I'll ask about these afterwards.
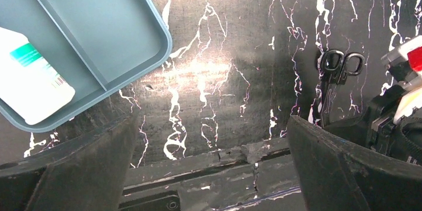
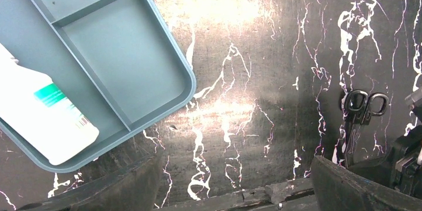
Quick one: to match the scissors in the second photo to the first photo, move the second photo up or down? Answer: Up
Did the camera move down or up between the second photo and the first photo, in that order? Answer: Down
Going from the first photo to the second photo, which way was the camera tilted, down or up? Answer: Up
